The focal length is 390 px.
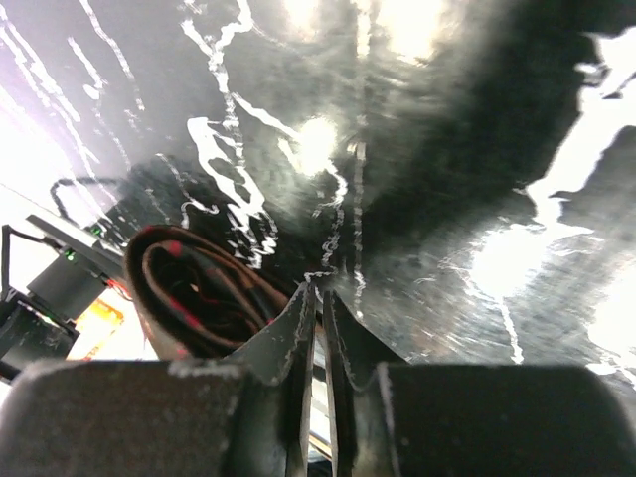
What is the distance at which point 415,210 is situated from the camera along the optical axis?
0.327ft

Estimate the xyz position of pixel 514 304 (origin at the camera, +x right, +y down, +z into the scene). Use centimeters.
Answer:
(5.4, 1.7, 10.8)

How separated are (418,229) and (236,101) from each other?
60 mm

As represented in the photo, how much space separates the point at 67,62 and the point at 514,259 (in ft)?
0.525

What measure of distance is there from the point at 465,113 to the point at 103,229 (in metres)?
0.323

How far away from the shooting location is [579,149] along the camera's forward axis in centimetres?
6.6

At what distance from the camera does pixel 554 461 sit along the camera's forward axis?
0.095 ft

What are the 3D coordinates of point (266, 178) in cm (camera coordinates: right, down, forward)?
(-1.8, -2.1, 12.6)

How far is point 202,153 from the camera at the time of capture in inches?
5.38

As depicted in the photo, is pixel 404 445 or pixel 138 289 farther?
pixel 138 289

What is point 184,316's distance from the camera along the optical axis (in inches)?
7.05

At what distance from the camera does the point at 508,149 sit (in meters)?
0.073

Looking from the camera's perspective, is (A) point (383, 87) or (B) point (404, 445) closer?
(B) point (404, 445)

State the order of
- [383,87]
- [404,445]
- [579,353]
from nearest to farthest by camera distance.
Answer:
[404,445] < [383,87] < [579,353]

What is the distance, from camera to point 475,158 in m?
0.079

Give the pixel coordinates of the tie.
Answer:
(195, 287)

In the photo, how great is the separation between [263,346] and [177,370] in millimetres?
55

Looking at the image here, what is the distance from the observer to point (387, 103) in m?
0.080
